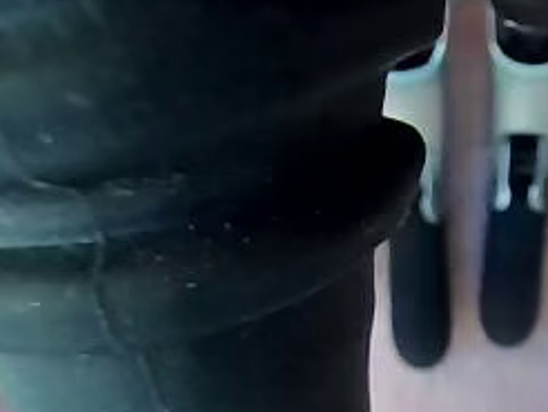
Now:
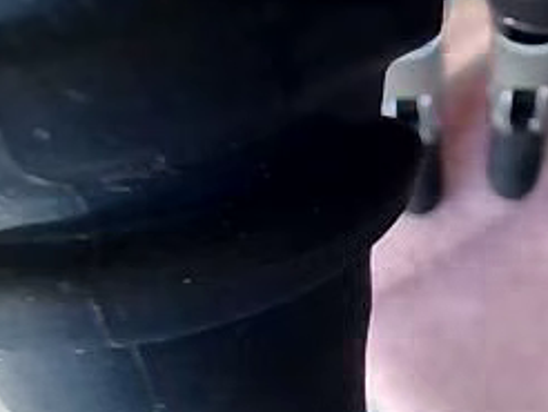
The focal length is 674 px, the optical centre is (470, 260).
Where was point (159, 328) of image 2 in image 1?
on the gripper
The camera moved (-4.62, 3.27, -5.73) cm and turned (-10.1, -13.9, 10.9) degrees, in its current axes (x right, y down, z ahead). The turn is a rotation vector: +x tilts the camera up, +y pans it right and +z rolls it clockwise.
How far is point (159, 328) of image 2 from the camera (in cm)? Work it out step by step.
In image 1: it moves with the camera, so can't triangulate
Depth: about 5.8 cm
